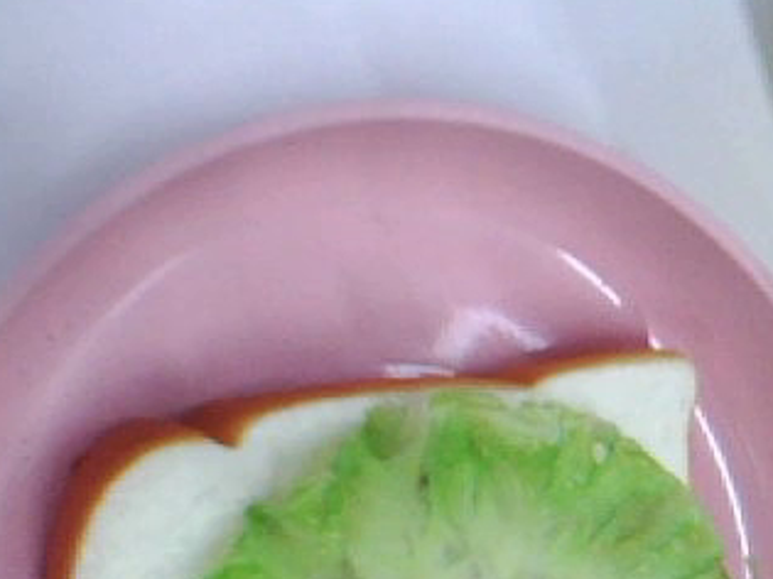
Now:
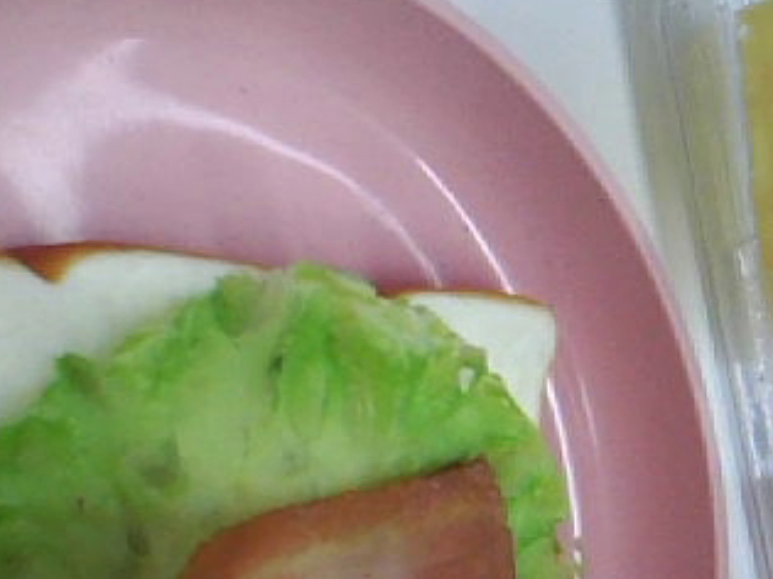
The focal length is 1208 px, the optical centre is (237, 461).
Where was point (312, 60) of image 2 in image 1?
[432, 187]
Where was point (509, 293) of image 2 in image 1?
[649, 342]
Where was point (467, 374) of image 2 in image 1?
[599, 448]
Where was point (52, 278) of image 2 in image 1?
[232, 444]
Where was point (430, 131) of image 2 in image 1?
[551, 218]
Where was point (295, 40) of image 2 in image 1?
[413, 177]
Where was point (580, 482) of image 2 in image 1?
[745, 492]
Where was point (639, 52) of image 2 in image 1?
[772, 54]
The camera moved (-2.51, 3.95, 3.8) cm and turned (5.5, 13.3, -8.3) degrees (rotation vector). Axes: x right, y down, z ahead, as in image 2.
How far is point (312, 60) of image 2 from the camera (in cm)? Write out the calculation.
Match in image 1: (432, 187)
Lens distortion: small
Without the rotation = (432, 187) rotated by (-5.5, -13.3, 8.3) degrees = (178, 320)
Shift in y = 320 - 60 = 260 px
Pixels from centre = 320 - 461 = -141 px
Depth = (focal length · move down - pixels from centre · move ahead) / shift = (1208 · 3.95 - (-141) · 3.8) / 260 = (4771.6 - (-535.8)) / 260 = 5307.4 / 260 = 20.4 cm
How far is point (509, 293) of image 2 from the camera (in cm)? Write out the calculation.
Match in image 1: (649, 342)
Lens distortion: small
Without the rotation = (649, 342) rotated by (-5.5, -13.3, 8.3) degrees = (358, 499)
Shift in y = 499 - 293 = 206 px
Pixels from centre = 499 - 461 = 38 px
Depth = (focal length · move down - pixels from centre · move ahead) / shift = (1208 · 3.95 - 38 · 3.8) / 206 = (4771.6 - 144.4) / 206 = 4627.2 / 206 = 22.5 cm
